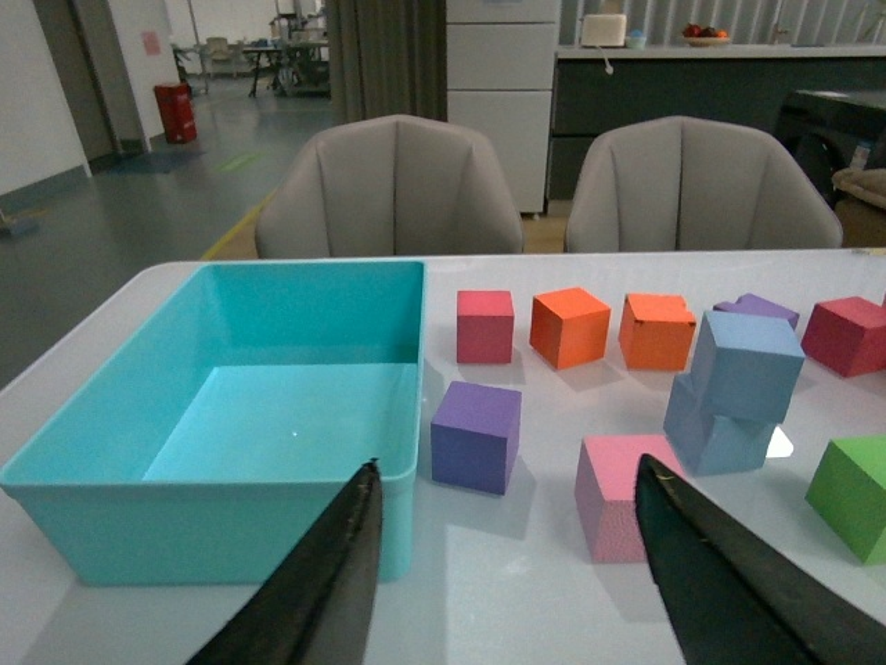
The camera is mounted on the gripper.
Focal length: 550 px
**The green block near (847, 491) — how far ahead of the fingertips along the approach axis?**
19.7 cm.

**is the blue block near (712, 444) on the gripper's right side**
Yes.

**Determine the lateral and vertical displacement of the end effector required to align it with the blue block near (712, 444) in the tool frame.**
Right: 20.2 cm, down: 21.4 cm.

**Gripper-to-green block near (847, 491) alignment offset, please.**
Right: 27.1 cm, down: 20.9 cm.

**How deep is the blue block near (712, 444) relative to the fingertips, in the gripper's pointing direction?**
25.3 cm.

